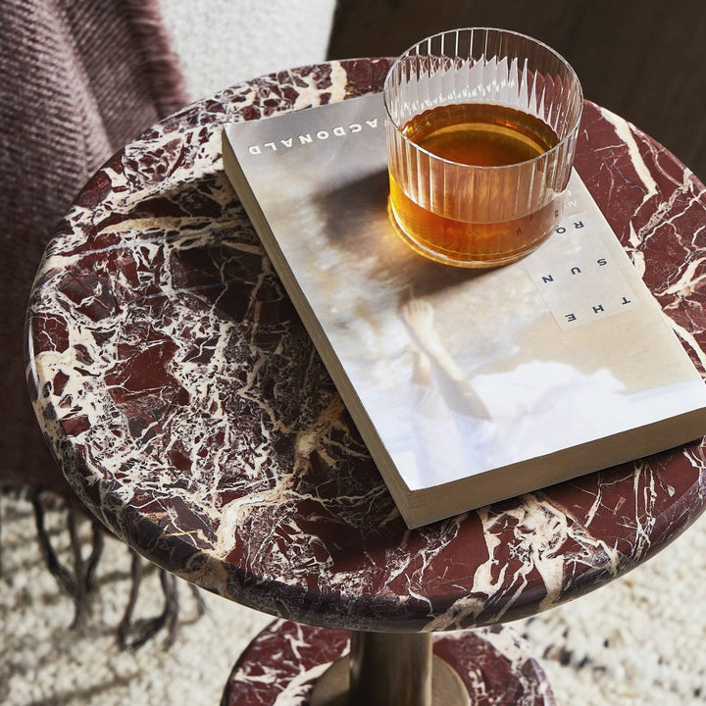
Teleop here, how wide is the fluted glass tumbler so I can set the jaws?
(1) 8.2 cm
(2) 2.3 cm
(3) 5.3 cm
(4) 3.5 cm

1

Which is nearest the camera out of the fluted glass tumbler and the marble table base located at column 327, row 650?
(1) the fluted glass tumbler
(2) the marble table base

1

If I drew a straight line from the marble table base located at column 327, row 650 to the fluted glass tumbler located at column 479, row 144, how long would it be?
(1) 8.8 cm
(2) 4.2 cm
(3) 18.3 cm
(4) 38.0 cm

4

